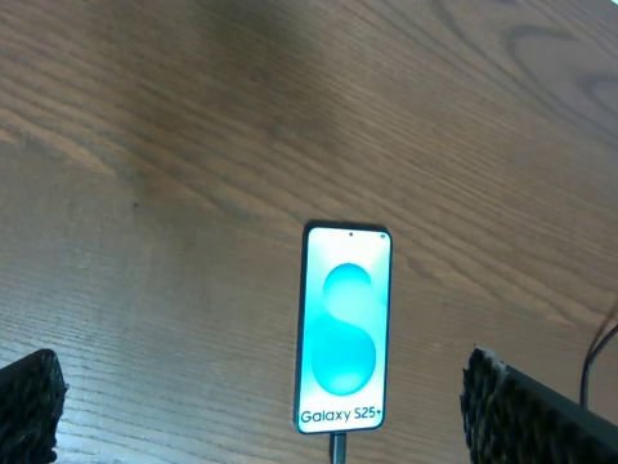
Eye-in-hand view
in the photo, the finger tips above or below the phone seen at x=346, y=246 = below
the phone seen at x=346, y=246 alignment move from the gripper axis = right: 5.9 centimetres / down: 8.0 centimetres
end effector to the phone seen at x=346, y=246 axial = 21.6 centimetres
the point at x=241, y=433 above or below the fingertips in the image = below
